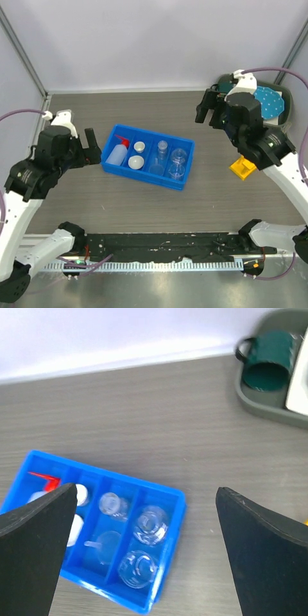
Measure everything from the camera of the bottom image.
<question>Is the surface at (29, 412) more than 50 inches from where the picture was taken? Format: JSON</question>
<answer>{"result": false}</answer>
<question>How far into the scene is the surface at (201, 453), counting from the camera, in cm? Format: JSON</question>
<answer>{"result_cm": 52.8}</answer>
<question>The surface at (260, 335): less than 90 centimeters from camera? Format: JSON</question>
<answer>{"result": true}</answer>
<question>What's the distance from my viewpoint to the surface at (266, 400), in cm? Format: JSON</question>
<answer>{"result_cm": 53.4}</answer>
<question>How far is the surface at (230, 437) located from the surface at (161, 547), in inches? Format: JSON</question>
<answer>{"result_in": 10.4}</answer>
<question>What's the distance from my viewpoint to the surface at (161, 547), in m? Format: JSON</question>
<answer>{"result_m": 0.464}</answer>
